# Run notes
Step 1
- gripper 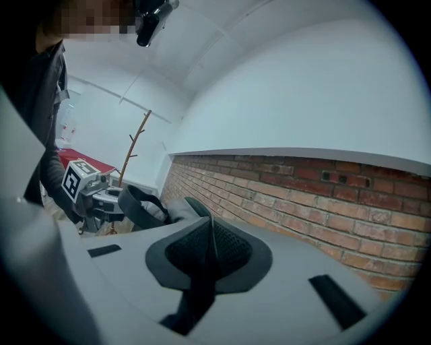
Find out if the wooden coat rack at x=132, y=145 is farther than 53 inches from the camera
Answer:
No.
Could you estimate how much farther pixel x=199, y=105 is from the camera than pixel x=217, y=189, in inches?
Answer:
31.7 inches.
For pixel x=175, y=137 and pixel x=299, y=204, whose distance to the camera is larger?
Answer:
Pixel x=175, y=137.
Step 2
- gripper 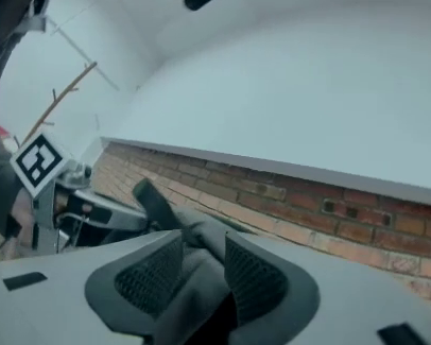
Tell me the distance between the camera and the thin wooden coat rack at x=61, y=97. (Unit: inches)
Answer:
28.4 inches.
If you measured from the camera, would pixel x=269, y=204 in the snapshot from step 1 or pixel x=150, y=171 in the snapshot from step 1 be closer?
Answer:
Pixel x=269, y=204 in the snapshot from step 1.
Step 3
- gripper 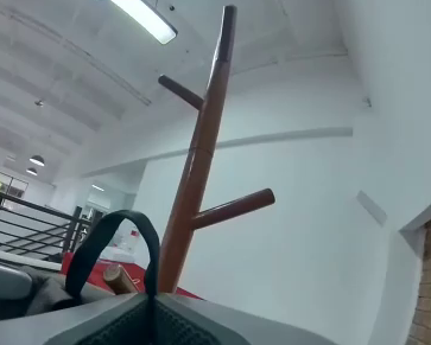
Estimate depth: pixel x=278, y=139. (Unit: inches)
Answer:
61.7 inches.
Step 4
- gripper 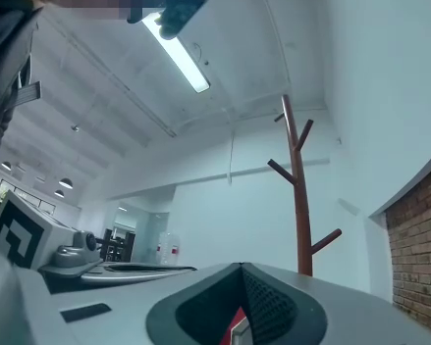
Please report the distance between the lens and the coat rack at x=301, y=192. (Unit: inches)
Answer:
12.9 inches.
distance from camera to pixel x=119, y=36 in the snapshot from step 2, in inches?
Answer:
64.2 inches.
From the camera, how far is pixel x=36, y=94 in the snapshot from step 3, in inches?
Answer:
108.1 inches.
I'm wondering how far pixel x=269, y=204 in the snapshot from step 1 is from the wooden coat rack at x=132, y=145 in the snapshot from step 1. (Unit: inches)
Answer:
52.7 inches.
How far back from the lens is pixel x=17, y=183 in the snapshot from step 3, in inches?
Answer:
129.9 inches.
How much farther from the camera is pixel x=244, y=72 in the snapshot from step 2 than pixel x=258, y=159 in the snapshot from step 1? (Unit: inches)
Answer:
11.0 inches.
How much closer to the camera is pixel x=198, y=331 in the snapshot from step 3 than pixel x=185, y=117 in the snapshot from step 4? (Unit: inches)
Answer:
115.0 inches.
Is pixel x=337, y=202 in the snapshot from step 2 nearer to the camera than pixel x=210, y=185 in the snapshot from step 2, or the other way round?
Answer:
Pixel x=337, y=202 in the snapshot from step 2.
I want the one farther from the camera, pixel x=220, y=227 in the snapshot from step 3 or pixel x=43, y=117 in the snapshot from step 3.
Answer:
Pixel x=43, y=117 in the snapshot from step 3.
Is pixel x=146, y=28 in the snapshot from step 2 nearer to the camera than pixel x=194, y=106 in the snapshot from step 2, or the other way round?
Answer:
Pixel x=194, y=106 in the snapshot from step 2.
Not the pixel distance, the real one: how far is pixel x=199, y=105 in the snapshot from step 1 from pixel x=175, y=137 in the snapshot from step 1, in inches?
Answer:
33.7 inches.
